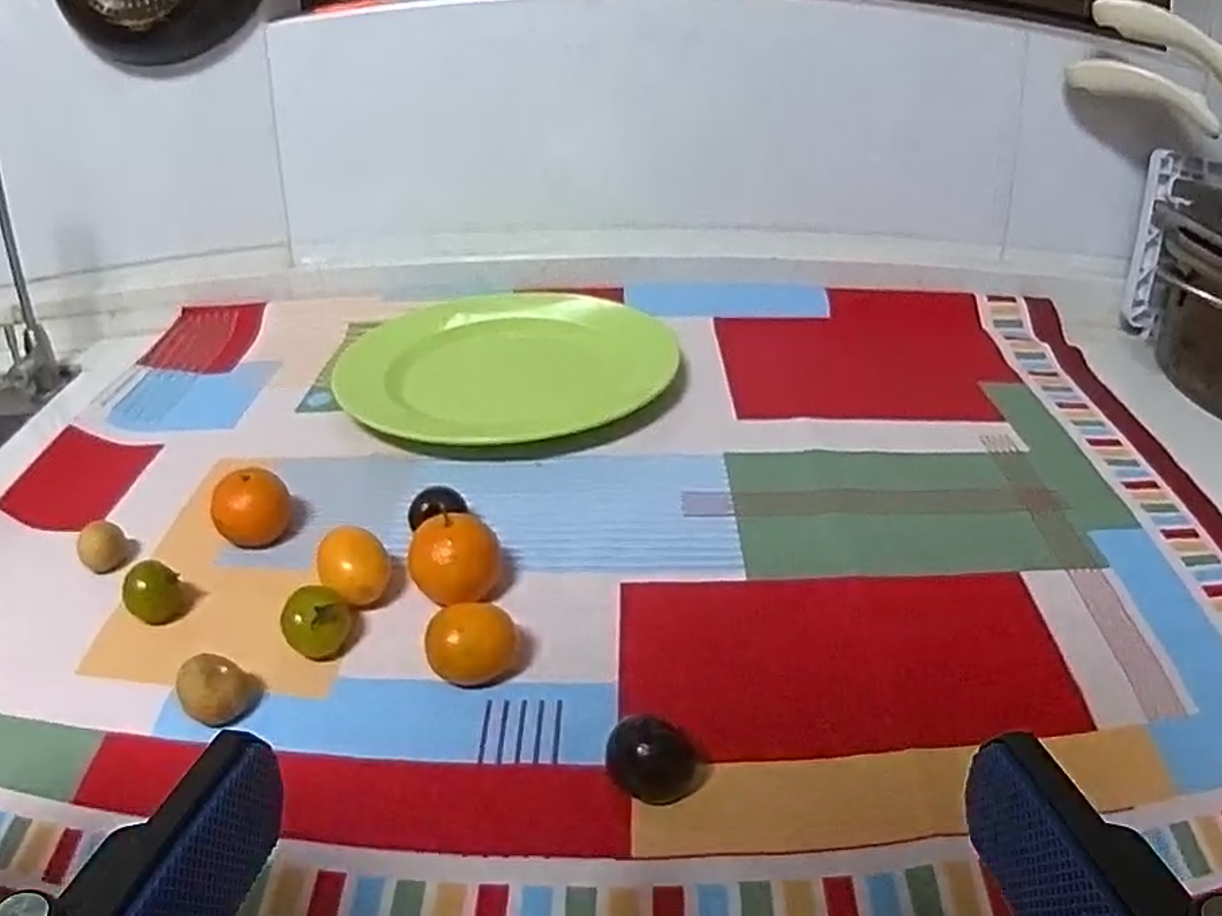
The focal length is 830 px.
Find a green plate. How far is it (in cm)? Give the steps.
Pixel: (507, 367)
Endpoints: (335, 397), (679, 346)
Size in pixels = √((679 - 335)² + (397 - 346)²) = 348 px
Real size ≈ 21.6 cm
Depth = focal length · real size / size in pixels = 830 · 21.6 / 348 = 51.5 cm
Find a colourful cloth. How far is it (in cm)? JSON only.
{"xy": [857, 655], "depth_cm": 31.9}
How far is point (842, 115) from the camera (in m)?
0.561
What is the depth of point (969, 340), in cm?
57.5
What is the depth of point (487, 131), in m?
0.572
